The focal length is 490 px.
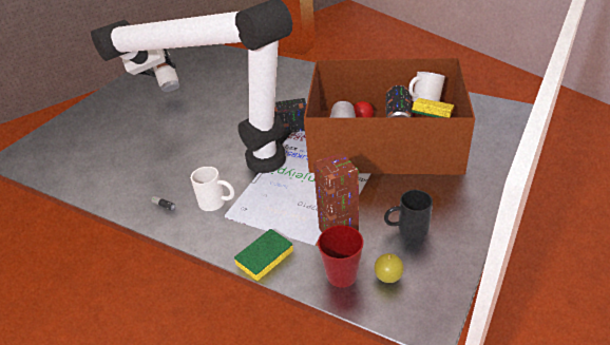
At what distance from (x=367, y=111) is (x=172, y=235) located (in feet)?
2.089

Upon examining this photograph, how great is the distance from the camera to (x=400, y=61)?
4.506 feet

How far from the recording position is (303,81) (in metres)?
1.658

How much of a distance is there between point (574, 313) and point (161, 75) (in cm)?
176.4

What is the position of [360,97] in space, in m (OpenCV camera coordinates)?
(0.166, -0.225, 1.463)

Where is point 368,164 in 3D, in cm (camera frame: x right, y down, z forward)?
(16.3, -2.2, 124.5)

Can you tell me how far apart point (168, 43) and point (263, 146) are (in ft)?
1.095

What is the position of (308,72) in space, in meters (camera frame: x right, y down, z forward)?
(0.013, -0.350, 1.706)

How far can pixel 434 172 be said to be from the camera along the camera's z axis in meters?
1.239

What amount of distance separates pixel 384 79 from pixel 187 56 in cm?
83.9

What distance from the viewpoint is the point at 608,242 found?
2.136 m

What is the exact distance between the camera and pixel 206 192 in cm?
116.5

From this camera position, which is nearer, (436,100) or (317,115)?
(436,100)

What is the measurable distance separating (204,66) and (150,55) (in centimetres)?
36.7

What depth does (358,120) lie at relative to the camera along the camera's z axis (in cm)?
116.4

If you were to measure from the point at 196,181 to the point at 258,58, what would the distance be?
347mm

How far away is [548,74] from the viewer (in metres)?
0.733

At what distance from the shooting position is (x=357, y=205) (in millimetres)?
1028

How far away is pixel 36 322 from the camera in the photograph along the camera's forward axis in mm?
2057
